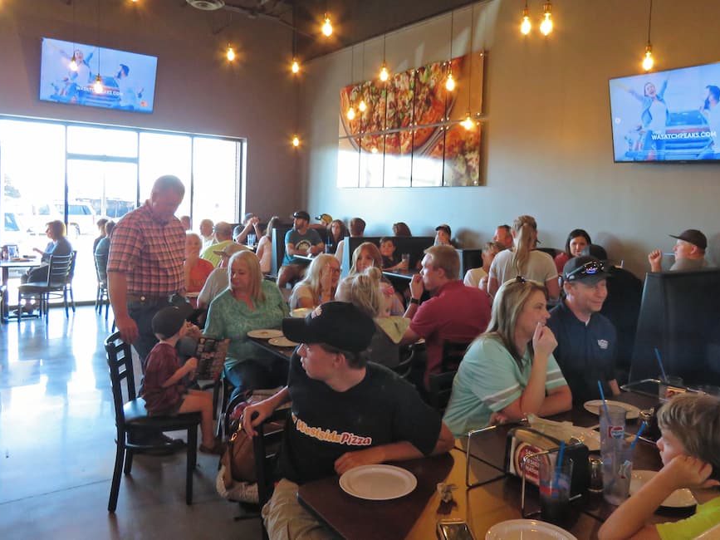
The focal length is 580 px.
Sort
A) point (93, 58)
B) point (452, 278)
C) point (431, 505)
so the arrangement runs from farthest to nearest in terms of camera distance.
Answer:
point (93, 58) → point (452, 278) → point (431, 505)

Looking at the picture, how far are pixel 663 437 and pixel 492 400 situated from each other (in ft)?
2.64

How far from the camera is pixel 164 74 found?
10.1 meters

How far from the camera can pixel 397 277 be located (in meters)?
7.21

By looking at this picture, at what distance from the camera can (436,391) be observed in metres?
2.80

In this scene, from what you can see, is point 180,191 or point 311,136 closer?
point 180,191

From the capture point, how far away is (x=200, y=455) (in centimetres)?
377

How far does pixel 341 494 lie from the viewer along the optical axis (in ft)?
5.22

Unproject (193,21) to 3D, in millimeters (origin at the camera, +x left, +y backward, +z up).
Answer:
(2923, -10303, 4360)

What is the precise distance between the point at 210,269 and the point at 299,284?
67.3 inches

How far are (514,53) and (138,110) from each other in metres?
6.16

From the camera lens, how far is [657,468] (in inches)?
69.8

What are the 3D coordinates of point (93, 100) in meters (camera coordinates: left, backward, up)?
(4.27, -9.45, 2.71)

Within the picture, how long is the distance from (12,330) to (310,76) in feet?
22.6

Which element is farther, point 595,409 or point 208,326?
point 208,326

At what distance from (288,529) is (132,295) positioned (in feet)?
8.61

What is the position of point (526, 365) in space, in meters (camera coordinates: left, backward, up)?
(-0.67, -2.36, -0.39)

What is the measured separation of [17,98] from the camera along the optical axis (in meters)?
8.84

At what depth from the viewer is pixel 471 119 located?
310 inches

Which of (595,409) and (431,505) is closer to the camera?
(431,505)

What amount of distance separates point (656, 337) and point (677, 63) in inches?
128

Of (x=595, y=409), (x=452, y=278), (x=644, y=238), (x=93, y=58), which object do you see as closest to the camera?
(x=595, y=409)

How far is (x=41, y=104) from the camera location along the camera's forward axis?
9037 mm
